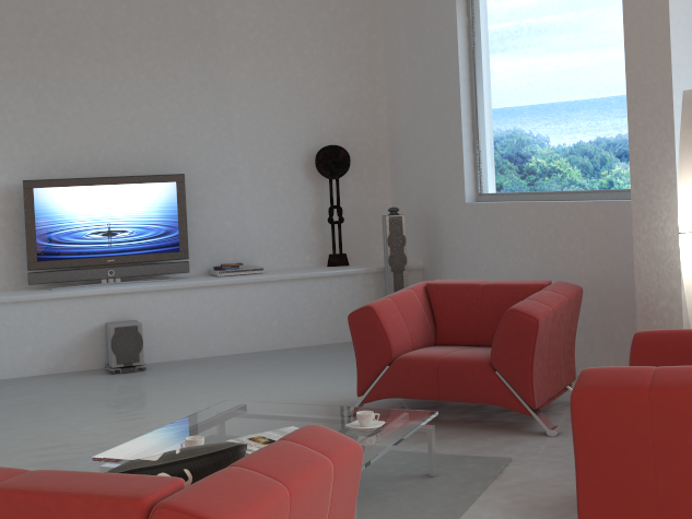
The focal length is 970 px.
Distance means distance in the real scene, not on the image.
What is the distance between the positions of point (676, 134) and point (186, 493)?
4.10m

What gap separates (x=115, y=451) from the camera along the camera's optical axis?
163 inches

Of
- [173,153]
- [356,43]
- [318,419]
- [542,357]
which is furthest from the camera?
[356,43]

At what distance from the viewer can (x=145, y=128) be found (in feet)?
28.0

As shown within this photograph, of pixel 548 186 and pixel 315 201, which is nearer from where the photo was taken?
pixel 548 186

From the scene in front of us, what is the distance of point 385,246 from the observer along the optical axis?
854 centimetres

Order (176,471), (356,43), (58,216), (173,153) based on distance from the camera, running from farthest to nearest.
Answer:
(356,43), (173,153), (58,216), (176,471)

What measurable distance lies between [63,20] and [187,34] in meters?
1.08

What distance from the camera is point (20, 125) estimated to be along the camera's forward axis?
321 inches

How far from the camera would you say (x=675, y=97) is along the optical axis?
5.35m

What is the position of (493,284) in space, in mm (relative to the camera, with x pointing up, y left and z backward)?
(-153, -911, -6032)

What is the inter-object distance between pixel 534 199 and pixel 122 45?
3.85 meters

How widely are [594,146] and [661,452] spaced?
363 centimetres

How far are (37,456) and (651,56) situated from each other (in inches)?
160

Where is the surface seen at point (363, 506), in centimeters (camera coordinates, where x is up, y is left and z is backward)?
(-105, -7, -418)

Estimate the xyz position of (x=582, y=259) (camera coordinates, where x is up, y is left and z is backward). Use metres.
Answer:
(0.00, -1.60, -6.60)

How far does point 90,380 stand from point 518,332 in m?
3.65

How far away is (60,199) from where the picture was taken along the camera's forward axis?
26.5 ft

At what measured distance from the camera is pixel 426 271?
8836mm

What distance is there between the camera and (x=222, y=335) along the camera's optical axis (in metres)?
8.28

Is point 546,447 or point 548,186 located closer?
point 546,447

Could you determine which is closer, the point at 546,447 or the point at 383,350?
the point at 546,447

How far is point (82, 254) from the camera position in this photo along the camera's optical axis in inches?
321
